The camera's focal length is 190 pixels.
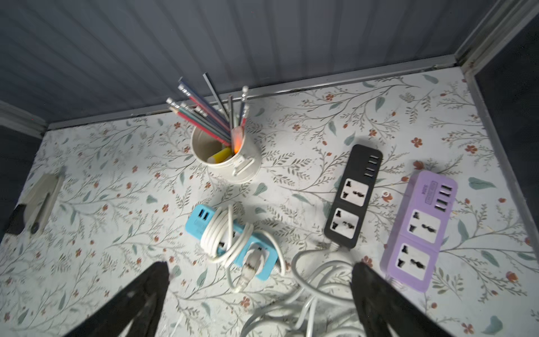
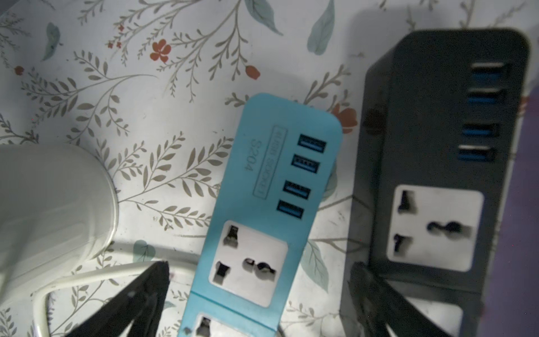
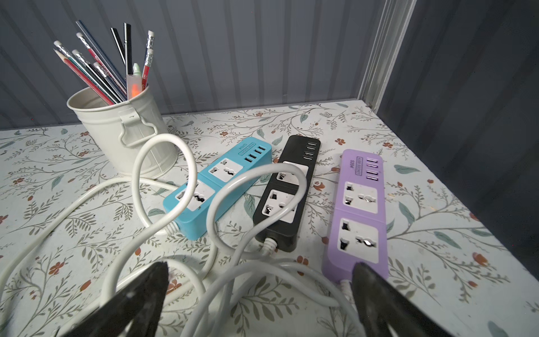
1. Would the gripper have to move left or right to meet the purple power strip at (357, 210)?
Right
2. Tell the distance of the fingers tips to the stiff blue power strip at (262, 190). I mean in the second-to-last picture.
40 mm
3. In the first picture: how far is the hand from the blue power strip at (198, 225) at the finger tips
247 mm
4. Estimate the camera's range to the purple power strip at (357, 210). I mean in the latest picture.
195 mm
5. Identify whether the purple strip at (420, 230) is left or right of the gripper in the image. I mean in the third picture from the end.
Right
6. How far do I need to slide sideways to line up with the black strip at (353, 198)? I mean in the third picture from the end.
Right by 144 mm
